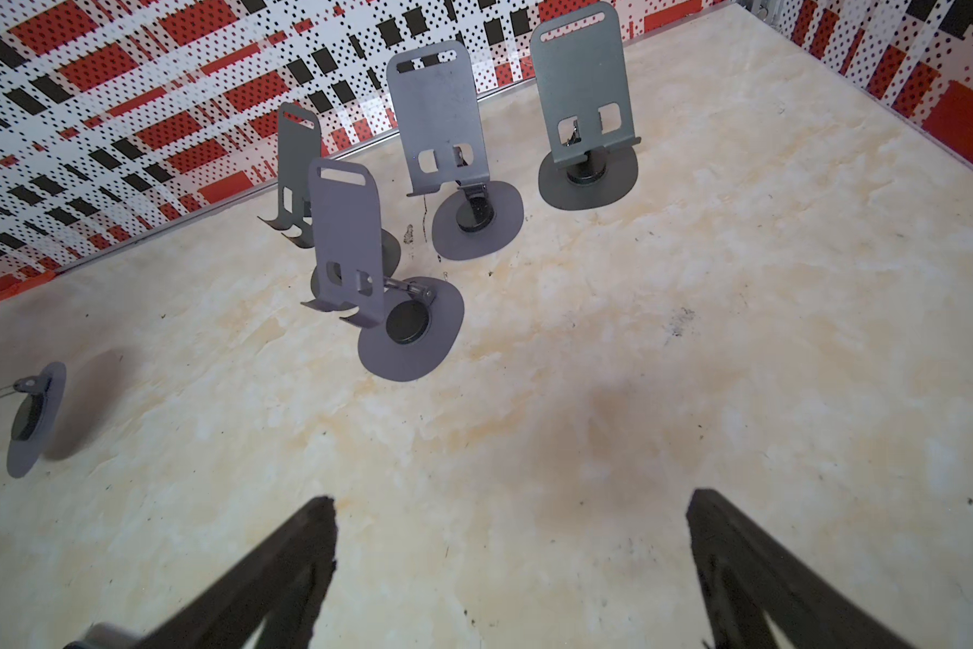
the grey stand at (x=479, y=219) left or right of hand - left
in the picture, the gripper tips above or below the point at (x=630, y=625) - above
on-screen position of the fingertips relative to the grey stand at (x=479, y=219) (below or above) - below
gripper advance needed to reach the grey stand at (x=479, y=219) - 247 mm
